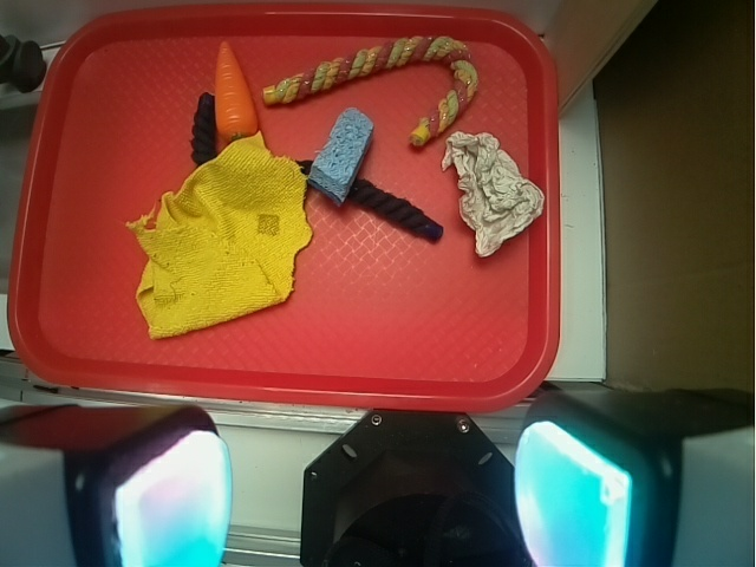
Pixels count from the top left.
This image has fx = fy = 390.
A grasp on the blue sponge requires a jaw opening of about 1.1 in.
